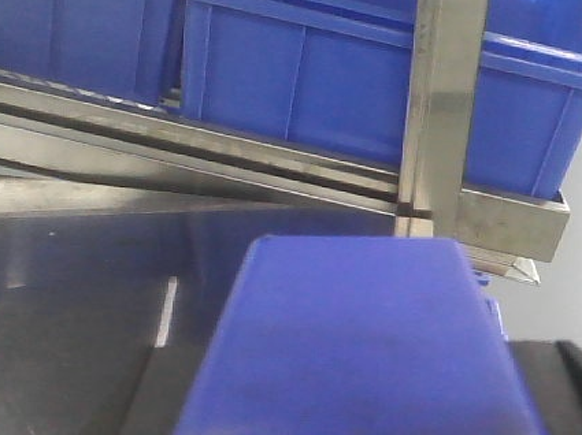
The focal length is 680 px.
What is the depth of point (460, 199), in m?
0.749
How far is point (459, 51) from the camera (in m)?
0.634
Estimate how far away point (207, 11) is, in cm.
71.2
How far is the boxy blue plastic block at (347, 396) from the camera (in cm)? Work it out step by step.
Real size ~ 3.8 cm
Opposite edges: (189, 396), (527, 396)
Size in pixels = 527 - 189 = 338 px
Depth = focal length * real size / size in pixels = 680 * 3.8 / 338 = 7.6 cm
